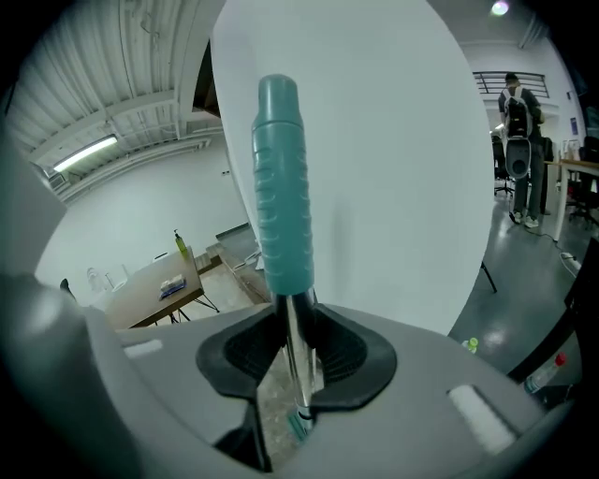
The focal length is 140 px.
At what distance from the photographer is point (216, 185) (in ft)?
10.113

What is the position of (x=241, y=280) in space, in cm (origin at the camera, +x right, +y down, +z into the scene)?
(-54.0, 44.1, 123.3)

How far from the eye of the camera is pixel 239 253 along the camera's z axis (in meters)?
1.961

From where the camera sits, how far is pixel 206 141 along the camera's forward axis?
2498mm

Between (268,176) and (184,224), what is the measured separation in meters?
3.739

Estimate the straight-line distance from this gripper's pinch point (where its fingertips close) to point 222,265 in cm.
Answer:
269.5

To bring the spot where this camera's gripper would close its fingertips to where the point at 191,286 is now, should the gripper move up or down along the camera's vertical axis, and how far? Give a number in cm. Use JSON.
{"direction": "down", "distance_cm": 14.7}

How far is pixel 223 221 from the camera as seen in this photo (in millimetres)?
3288

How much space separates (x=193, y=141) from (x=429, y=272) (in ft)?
12.124

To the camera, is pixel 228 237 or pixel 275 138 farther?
pixel 228 237

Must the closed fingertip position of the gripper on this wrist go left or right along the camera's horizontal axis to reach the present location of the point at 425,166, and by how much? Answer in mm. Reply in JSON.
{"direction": "right", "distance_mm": 127}

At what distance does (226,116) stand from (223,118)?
4.6 centimetres

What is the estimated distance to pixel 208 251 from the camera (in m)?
2.701

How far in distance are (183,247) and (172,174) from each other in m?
2.775

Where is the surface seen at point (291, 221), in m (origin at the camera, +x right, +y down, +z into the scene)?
(-0.004, -0.006, 0.071)

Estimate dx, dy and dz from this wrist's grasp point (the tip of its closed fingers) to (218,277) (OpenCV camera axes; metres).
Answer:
(-1.265, 0.642, 1.881)

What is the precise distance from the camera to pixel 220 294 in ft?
5.211

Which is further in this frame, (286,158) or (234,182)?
(234,182)

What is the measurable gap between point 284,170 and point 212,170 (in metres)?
3.873

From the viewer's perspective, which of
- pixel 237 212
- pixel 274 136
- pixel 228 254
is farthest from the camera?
pixel 237 212

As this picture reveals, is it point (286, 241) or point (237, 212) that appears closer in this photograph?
point (286, 241)

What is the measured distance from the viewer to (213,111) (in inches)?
65.21

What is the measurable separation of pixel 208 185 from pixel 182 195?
651 millimetres

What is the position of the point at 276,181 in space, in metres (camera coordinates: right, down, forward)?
(-0.012, -0.026, 0.068)

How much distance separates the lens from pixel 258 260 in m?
1.498

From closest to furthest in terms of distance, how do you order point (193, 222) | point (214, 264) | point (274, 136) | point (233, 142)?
point (274, 136) → point (233, 142) → point (214, 264) → point (193, 222)

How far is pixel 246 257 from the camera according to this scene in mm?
1708
